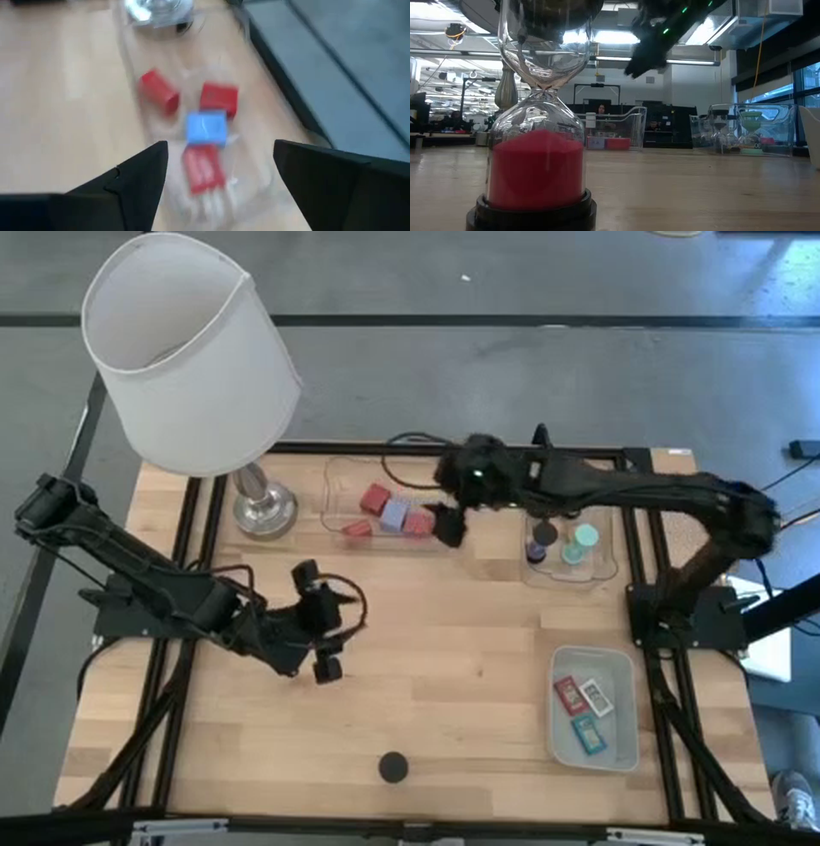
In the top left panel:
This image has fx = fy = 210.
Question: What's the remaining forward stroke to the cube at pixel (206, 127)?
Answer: Approximately 6.6 inches.

